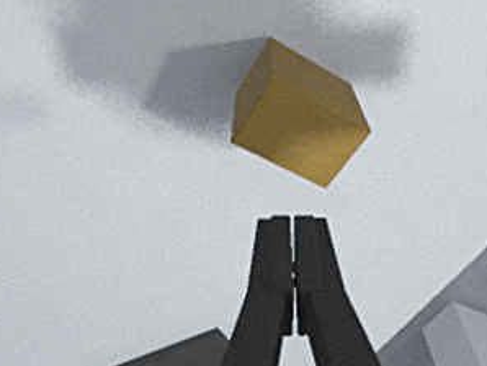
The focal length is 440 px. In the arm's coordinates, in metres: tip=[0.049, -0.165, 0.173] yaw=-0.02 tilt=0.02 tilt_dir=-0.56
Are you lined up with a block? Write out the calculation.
Block: at (298, 115)
Going straight down, the gripper lands at: (281, 114)
Offset right in the image ≈ 0.008 m
Offset up in the image ≈ -0.001 m
Image right, in the arm's axes = (cos(yaw), sin(yaw)) = (cos(-0.02), sin(-0.02)) = (1.000, -0.020)
Image up, in the arm's axes = (-sin(yaw), cos(yaw)) = (0.020, 1.000)
Move = offset right × image right + offset up × image up = 0.008 × (1.000, -0.020) + (-0.001) × (0.020, 1.000) = (0.008, -0.001) m
New position = tip + move = (0.049, -0.165) + (0.008, -0.001) = (0.057, -0.166) m
Length of the move = √(0.008² + (-0.001)²) = 0.008 m
Lined up (within 0.02 m)? 0.008 < 0.02, so yes
